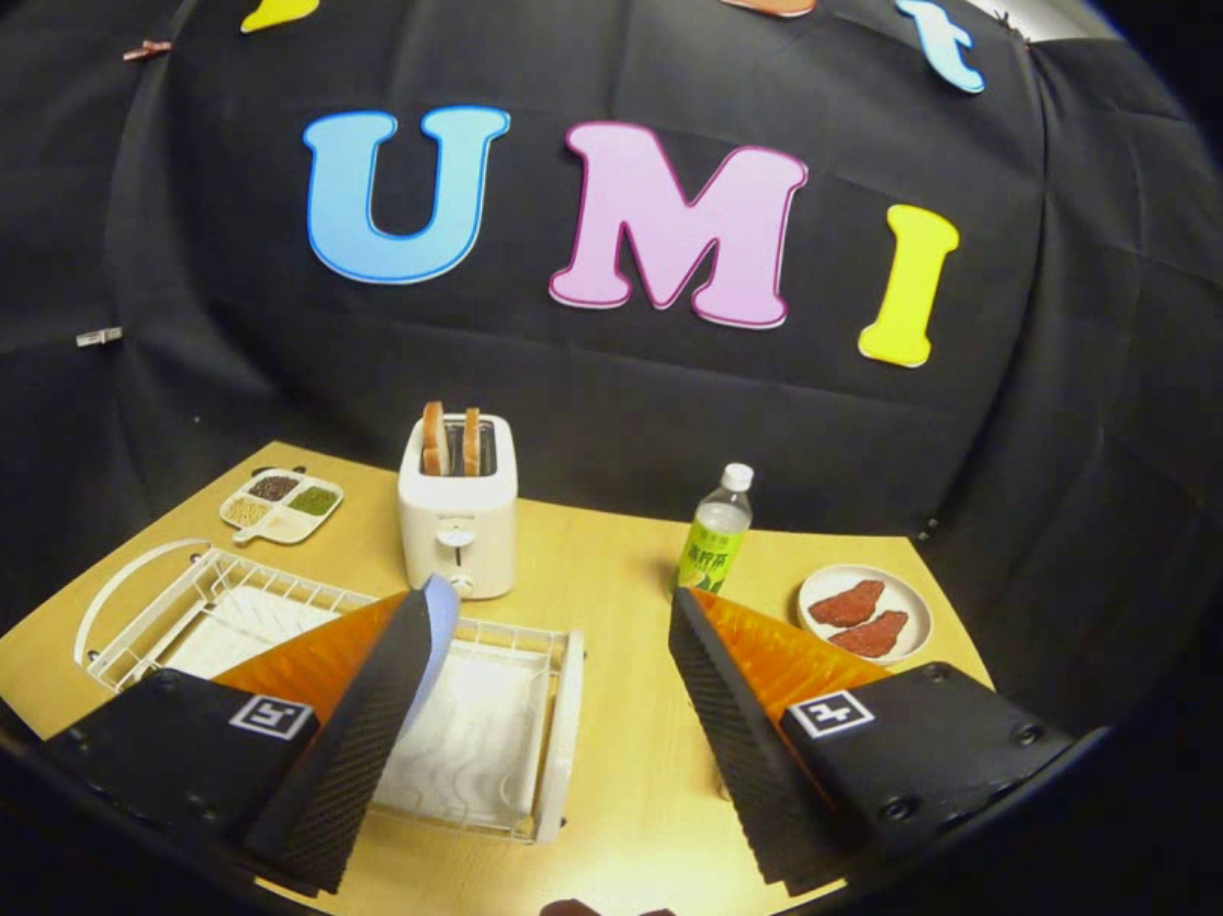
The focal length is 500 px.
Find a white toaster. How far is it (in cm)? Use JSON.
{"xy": [457, 508], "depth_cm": 44.9}
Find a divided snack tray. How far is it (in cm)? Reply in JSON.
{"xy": [281, 501], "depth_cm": 59.6}
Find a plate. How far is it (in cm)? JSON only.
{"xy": [839, 576], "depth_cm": 54.3}
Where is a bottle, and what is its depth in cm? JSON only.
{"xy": [724, 513], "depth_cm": 46.8}
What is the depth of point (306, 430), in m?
0.801
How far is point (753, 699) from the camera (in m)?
0.077
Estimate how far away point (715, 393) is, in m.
0.713
